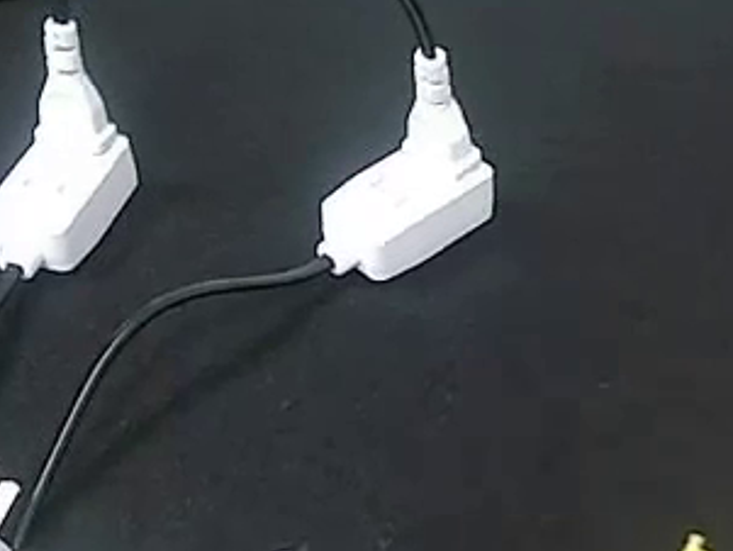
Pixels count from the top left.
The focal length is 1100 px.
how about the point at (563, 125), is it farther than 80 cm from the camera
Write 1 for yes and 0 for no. 0
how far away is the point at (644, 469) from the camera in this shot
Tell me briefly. The depth at the point at (644, 469) is 28.2 cm.
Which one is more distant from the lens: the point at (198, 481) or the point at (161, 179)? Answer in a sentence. Comparing how far the point at (198, 481) and the point at (161, 179) are from the camera, the farther is the point at (161, 179).
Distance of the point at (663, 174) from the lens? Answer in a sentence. From where the picture was taken, the point at (663, 174) is about 36.5 cm away.
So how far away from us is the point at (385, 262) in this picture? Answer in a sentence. The estimated depth of the point at (385, 262) from the camera is 32.7 cm.
